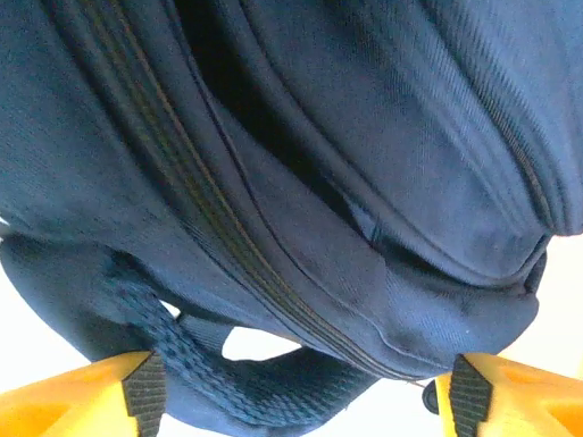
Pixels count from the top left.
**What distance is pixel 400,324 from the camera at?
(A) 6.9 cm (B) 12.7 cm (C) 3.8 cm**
B

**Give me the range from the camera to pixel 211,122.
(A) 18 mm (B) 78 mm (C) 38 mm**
B

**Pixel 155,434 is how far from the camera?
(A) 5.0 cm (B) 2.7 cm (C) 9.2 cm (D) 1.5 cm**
C

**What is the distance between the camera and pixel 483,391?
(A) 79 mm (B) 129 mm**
A

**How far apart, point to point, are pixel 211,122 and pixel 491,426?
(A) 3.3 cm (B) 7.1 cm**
B

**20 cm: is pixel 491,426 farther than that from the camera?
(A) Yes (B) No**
B

